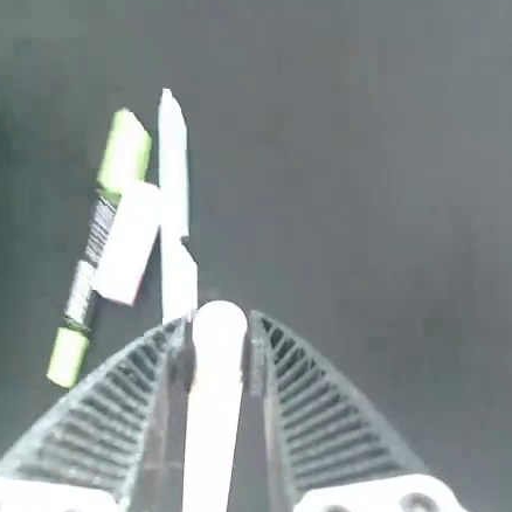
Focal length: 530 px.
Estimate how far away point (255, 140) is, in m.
0.302
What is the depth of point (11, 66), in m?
0.280
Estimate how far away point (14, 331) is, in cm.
26.7
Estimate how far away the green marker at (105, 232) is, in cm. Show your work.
True size ~ 14.3 cm
Endpoints: (65, 387), (136, 119)
Size in the image = sqrt((136 - 65)**2 + (387 - 119)**2) = 277 px
Depth = focal length * true size / size in the image = 530 * 14.3 / 277 = 27.4 cm
